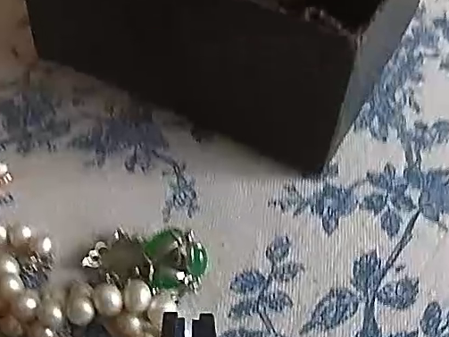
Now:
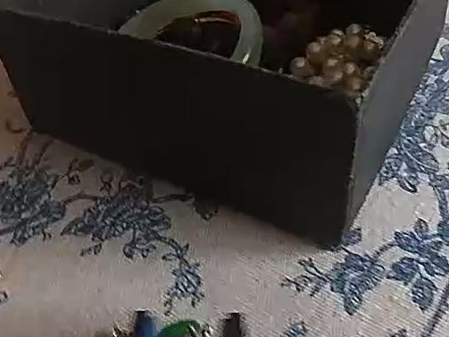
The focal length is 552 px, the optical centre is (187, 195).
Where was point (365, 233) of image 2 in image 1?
[341, 169]
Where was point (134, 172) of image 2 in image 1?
[136, 100]
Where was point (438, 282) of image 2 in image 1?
[404, 215]
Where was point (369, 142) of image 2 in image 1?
[356, 86]
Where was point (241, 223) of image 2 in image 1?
[232, 150]
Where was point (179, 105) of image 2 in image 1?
[195, 37]
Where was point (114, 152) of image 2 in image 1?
[119, 79]
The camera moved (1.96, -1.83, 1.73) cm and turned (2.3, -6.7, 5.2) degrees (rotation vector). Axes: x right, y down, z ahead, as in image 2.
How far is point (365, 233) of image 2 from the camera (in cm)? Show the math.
Match in image 1: (341, 169)
Lens distortion: too large to triangulate
Estimated depth ≈ 15.7 cm
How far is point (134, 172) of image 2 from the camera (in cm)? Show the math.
Match in image 1: (136, 100)
Lens distortion: small
With the camera's turn undone = (136, 100) rotated by (-2.3, 6.7, -5.2) degrees = (193, 125)
Shift in x = 193 − 134 = 59 px
Pixels from centre = 193 − 187 = 6 px
Depth = (focal length × move right − pixels from centre × move ahead) / shift = (552 × 1.96 − 6 × 1.73) / 59 = (1081.92 − 10.38) / 59 = 1071.54 / 59 = 18.2 cm
